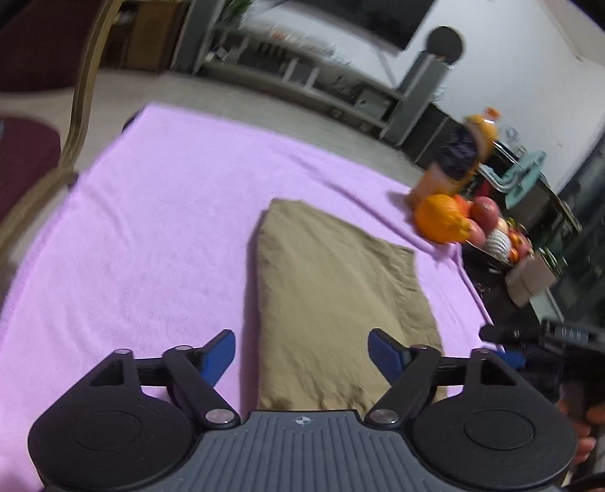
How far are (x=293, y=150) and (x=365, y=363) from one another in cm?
41.3

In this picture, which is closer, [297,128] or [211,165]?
[211,165]

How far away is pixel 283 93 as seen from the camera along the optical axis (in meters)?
1.963

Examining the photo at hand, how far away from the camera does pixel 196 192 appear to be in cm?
32.3

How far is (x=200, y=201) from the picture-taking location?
31.6 cm

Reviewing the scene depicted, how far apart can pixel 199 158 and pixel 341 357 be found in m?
0.335

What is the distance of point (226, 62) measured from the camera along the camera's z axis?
1661 mm

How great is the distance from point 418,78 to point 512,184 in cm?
113.9

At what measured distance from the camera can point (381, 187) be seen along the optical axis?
56.4cm

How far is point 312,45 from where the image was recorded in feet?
5.515

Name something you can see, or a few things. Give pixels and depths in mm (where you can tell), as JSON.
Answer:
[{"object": "juice bottle", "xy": [461, 151], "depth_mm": 451}, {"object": "purple cloth", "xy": [151, 234], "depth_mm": 256}, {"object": "folded khaki garment", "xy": [333, 303], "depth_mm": 263}, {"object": "dark red chair", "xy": [42, 124]}]

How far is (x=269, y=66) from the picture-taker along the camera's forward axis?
1765 millimetres

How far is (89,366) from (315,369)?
17.7 cm

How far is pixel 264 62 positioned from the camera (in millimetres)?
1741

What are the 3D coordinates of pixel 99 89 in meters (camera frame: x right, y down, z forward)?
(-1.291, -1.112, 1.143)

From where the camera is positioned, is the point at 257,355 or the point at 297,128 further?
the point at 297,128

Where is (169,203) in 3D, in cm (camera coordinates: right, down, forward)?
(-15.6, -7.3, 29.3)

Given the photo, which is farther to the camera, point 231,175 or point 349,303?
point 231,175
